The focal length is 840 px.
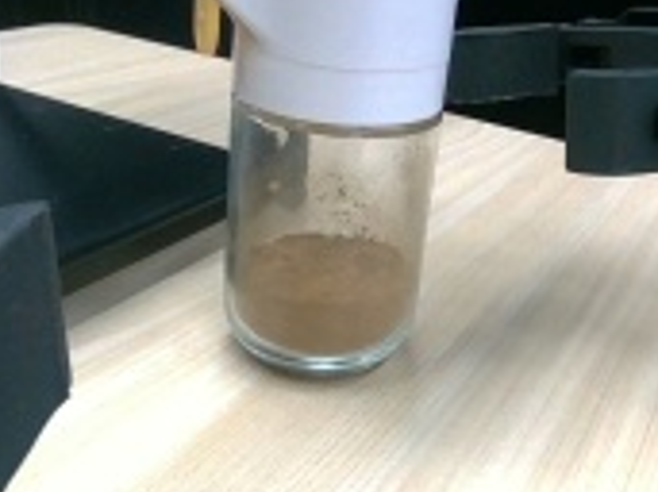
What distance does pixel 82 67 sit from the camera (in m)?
0.515

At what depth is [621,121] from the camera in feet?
0.591

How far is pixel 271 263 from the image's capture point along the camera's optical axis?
224 mm

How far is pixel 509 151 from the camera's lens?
1.418ft

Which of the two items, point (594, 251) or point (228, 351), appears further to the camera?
point (594, 251)

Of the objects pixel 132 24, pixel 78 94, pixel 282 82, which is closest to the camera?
pixel 282 82

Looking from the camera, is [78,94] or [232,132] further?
[78,94]

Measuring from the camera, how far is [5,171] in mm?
333

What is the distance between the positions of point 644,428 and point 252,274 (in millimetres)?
114

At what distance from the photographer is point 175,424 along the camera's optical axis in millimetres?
214

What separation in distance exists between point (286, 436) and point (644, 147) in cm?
11.0

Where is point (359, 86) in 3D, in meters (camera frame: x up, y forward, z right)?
(0.039, 0.200, 0.008)

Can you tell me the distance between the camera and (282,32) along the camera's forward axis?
197mm

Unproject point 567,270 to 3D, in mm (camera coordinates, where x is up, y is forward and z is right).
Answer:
(-9, 309, 89)

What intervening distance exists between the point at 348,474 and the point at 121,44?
1.439 ft

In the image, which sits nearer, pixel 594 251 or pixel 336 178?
pixel 336 178

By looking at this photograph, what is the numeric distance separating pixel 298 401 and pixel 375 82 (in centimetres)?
8.6

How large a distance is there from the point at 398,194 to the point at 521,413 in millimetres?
68

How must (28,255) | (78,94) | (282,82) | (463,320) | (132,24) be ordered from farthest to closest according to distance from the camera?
(132,24), (78,94), (463,320), (282,82), (28,255)

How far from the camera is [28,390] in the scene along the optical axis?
0.091 metres

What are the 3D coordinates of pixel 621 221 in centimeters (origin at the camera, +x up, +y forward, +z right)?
(1.1, 35.7, 12.8)

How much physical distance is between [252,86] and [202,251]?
0.107 meters

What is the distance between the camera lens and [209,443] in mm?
209
